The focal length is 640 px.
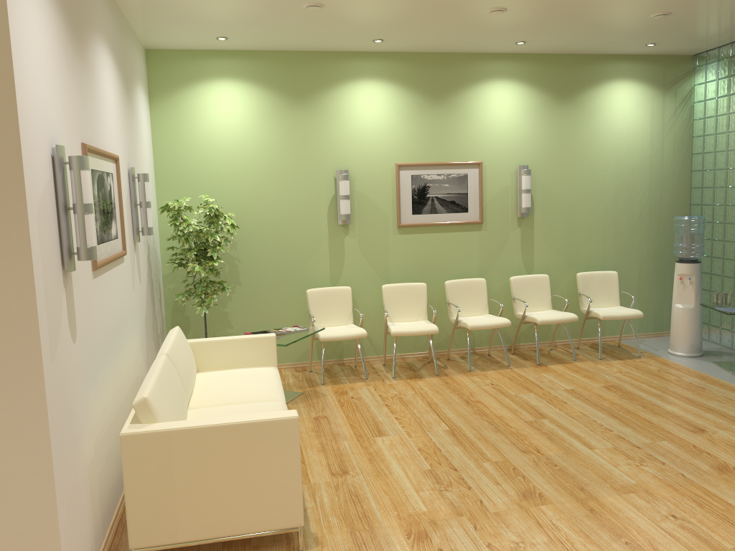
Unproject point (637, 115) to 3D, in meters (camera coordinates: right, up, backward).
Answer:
(3.15, 1.86, -7.43)

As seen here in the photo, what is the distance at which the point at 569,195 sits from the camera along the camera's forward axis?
24.2 ft

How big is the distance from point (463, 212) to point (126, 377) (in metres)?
4.15

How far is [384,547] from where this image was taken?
336cm

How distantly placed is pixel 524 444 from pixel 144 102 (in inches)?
180

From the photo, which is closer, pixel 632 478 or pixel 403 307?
pixel 632 478

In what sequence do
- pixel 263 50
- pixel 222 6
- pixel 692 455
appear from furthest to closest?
pixel 263 50 > pixel 222 6 > pixel 692 455

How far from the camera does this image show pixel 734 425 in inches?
192

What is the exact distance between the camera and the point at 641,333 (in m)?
7.78

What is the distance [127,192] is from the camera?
4793 millimetres

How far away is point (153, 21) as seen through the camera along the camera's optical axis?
17.5 ft

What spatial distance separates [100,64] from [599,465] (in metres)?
4.19

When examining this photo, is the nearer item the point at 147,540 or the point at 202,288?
the point at 147,540

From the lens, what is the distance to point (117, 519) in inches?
146

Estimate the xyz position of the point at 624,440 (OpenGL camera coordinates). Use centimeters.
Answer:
(188, -121, -468)

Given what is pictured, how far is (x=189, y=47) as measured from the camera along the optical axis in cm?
630

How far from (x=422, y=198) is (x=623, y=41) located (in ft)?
8.65

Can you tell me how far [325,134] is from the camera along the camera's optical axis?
6740mm

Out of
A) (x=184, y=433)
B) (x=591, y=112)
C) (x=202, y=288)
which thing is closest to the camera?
(x=184, y=433)

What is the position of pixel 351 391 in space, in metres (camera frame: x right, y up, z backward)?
(-0.15, -1.10, -6.05)

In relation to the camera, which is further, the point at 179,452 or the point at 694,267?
the point at 694,267

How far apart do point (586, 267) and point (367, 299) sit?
267cm

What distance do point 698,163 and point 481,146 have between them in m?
2.67
